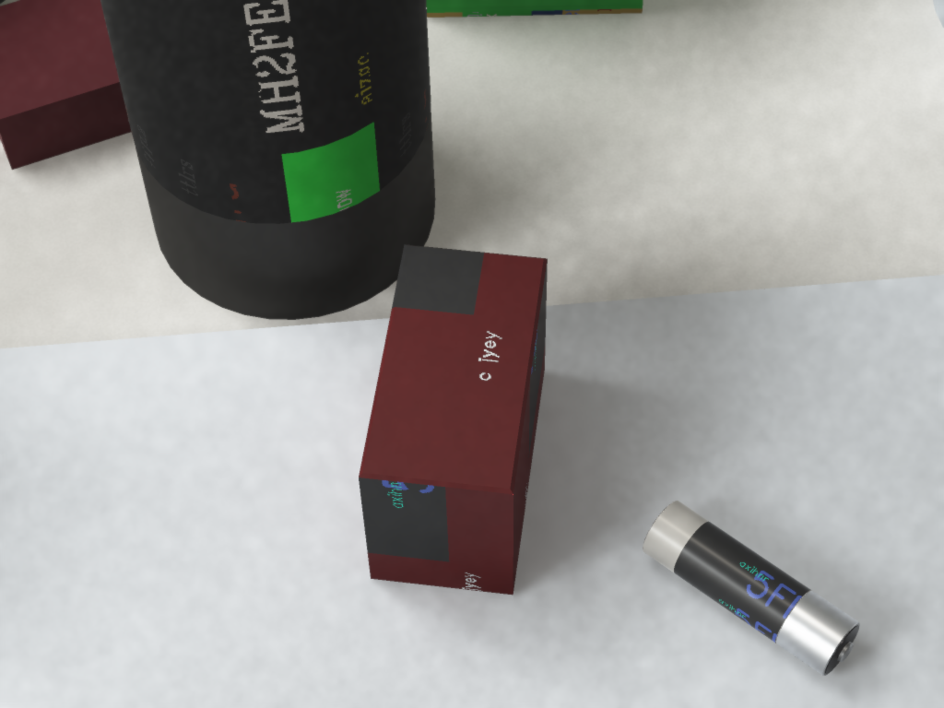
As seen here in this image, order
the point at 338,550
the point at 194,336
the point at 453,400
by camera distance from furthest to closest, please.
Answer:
the point at 194,336 → the point at 338,550 → the point at 453,400

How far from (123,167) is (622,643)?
0.656 feet

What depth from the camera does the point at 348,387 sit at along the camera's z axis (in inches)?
19.33

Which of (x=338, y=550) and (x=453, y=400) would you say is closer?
(x=453, y=400)

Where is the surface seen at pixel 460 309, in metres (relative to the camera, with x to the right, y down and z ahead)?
(-0.003, -0.010, 0.446)

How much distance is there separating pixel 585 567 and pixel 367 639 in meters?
0.05

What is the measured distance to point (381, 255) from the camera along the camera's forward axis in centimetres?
51.0

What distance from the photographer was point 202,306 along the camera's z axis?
0.52 metres

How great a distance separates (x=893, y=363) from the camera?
0.49 m

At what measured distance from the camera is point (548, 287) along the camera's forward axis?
1.713 ft

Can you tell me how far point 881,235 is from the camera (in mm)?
530

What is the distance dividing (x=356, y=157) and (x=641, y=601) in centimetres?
12.4

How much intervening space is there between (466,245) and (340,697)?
0.14 meters

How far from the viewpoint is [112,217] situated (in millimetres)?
538

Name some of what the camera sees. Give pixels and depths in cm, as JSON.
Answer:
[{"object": "battery", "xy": [751, 587], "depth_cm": 44.2}]

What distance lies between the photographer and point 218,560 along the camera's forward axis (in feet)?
1.52

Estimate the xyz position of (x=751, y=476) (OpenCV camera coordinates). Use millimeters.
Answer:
(67, 29, 475)

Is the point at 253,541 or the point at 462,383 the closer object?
the point at 462,383
